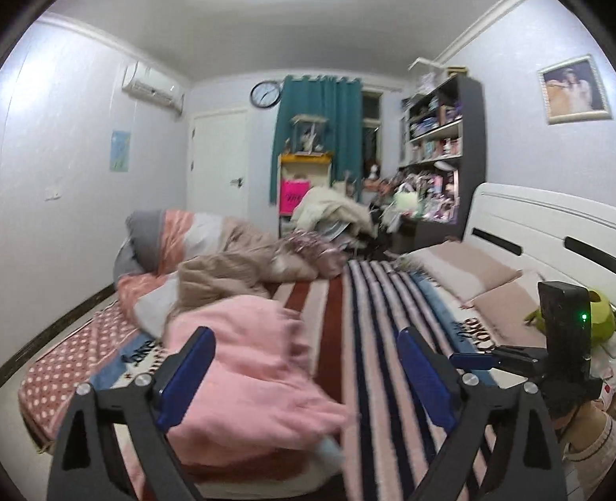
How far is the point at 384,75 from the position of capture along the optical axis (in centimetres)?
248.2

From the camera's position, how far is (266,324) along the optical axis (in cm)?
26.8

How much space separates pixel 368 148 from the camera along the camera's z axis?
9.580ft

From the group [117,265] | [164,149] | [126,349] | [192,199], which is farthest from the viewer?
[192,199]

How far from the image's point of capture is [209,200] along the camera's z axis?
3124 millimetres

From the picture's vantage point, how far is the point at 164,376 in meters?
0.072

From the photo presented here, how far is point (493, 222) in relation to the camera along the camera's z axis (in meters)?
1.214

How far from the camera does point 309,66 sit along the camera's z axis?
8.056 feet

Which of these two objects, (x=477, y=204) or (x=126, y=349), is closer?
(x=126, y=349)

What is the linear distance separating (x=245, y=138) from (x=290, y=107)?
27.97 inches

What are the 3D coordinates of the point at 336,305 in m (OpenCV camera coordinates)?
(0.115, 0.224, 0.970)

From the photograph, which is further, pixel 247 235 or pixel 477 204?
pixel 477 204

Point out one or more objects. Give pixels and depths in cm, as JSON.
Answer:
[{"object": "striped bed", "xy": [371, 311], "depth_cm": 93.1}]

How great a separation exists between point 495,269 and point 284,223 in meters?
2.346

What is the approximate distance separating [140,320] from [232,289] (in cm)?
44.1

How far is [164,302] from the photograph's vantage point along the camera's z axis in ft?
2.307

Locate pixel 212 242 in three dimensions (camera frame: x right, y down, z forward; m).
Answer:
(-0.408, -0.036, 0.981)

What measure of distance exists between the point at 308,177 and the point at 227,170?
3.657ft
